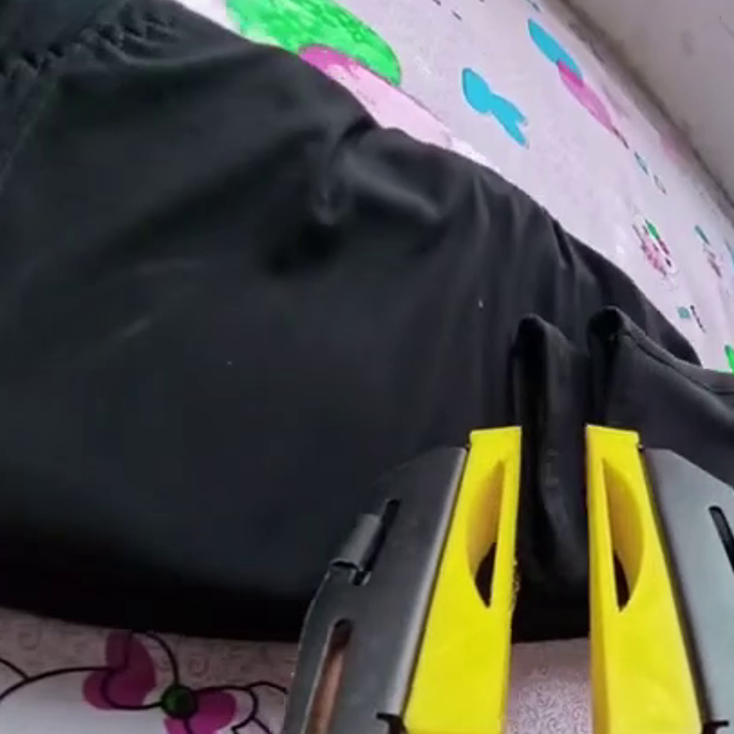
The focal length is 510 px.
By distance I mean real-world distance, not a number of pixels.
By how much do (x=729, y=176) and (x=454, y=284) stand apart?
5.985 ft

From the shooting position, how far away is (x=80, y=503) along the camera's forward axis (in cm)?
12.4

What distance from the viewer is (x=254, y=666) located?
0.165m

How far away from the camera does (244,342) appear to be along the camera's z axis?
174 mm

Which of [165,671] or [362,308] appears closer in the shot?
[165,671]

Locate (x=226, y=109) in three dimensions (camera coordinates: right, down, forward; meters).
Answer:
(-0.058, -0.098, 0.187)

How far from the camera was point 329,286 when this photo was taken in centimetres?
20.3

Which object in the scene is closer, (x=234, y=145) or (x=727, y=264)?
(x=234, y=145)

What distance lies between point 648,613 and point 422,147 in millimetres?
258

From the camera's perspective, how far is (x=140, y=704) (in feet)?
0.460

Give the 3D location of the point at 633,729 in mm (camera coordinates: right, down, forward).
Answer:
(32, 48, 49)

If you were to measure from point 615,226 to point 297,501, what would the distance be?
0.572m

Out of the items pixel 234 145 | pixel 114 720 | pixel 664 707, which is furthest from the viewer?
pixel 234 145

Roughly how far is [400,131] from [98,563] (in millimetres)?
250

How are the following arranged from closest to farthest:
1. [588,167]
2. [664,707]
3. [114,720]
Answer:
[664,707] < [114,720] < [588,167]

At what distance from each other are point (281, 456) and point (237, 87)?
14.3 centimetres

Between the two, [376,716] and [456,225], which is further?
[456,225]

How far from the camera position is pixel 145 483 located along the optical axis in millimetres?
137

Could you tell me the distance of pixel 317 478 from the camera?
17.0 cm

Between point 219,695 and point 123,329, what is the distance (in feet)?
0.399

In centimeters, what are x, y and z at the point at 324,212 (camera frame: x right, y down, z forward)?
(-1.9, -6.2, 20.8)

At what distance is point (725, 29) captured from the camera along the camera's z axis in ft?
3.448

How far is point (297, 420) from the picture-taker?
0.571 feet
